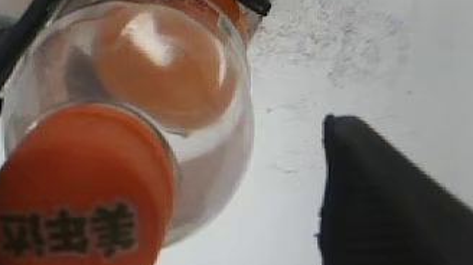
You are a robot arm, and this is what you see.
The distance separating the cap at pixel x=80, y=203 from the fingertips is 2 cm.
